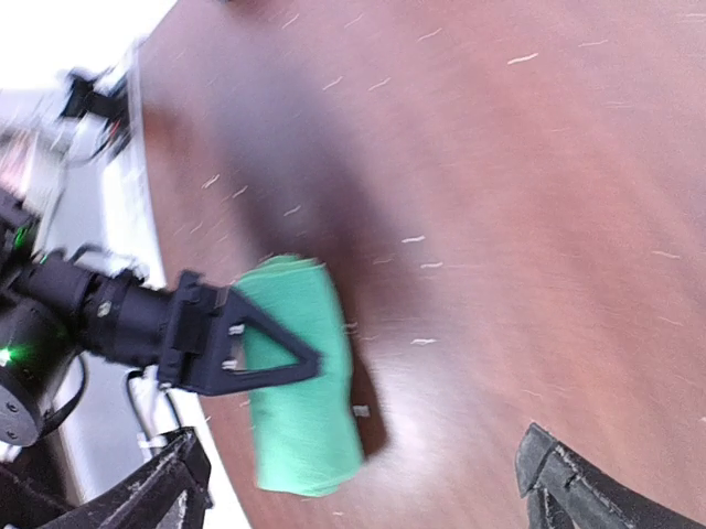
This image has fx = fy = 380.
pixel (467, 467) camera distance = 20.9 cm.
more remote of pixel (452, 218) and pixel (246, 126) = Pixel (246, 126).
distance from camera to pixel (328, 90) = 29.9 cm.
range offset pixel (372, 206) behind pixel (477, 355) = 4.8 cm.
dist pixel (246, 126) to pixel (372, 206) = 17.5 cm.
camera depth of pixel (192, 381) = 20.1 cm.
